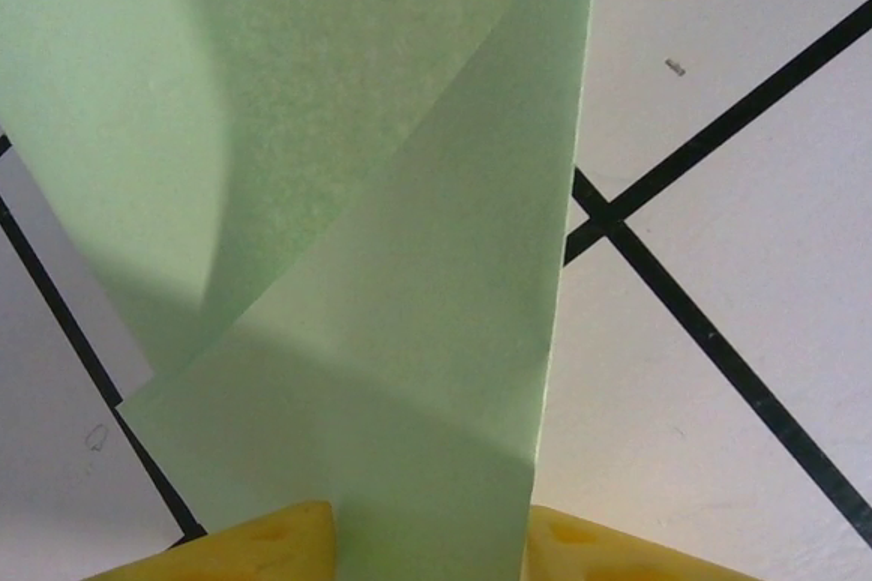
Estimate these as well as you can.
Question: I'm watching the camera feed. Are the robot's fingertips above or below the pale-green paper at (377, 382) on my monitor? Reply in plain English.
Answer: In the shot, the robot's fingertips are below the pale-green paper at (377, 382).

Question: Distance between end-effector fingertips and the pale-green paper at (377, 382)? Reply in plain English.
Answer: The gap between the jaw tips and the pale-green paper at (377, 382) is about 1.1in.

